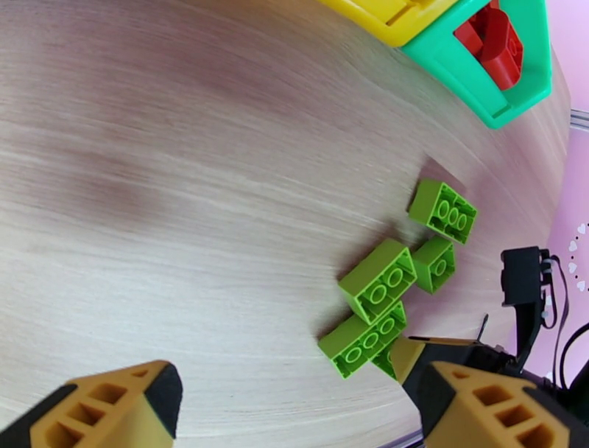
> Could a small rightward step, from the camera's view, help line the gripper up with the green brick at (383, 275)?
Yes.
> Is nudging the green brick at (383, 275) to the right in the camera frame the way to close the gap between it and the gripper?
No.
